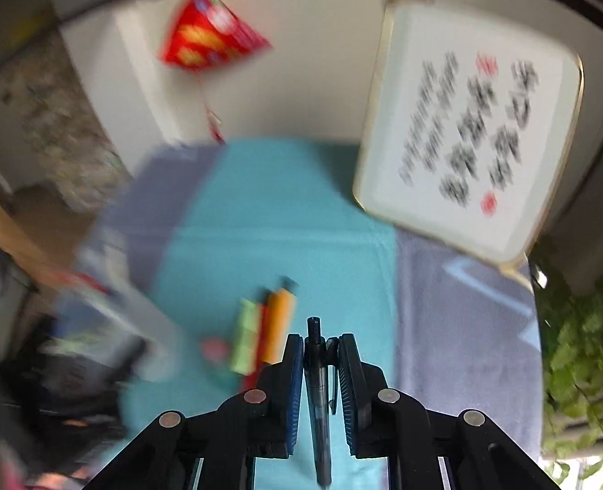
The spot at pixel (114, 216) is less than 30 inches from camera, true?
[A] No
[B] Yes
[B] Yes
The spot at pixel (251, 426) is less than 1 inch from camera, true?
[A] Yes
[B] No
[B] No
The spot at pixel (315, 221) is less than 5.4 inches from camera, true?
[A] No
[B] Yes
[A] No
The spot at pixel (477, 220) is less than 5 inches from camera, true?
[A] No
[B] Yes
[A] No
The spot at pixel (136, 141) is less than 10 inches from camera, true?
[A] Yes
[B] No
[B] No
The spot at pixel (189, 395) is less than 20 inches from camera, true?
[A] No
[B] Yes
[B] Yes
